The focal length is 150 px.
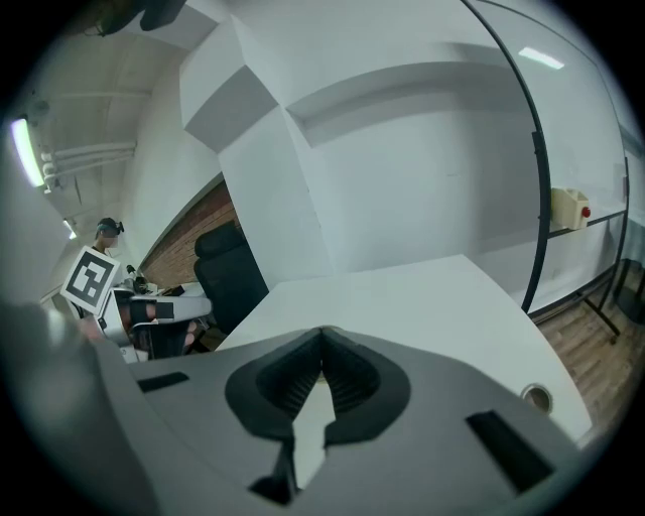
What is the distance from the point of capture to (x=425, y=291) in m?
0.36

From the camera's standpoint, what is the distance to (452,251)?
0.58 m

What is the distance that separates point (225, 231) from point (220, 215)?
0.22 m

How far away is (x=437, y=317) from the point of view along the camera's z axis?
0.27 m

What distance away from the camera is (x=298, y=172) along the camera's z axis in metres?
0.50

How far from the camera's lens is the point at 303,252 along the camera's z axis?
0.62 metres

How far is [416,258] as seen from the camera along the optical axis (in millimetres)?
654

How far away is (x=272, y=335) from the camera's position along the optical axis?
38.6cm

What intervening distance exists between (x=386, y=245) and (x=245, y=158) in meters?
0.73

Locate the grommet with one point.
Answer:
[536,397]

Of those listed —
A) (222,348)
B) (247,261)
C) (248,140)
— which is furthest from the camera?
(247,261)

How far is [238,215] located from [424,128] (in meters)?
0.90

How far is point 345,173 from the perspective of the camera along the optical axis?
613 mm

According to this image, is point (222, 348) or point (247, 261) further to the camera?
point (247, 261)

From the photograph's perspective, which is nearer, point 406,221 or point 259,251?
point 406,221

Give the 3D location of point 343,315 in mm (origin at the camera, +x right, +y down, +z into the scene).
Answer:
(56, 162, 385)

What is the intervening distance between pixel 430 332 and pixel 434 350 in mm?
44

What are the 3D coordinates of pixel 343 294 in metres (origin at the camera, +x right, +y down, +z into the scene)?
(0.068, 0.128, 0.473)
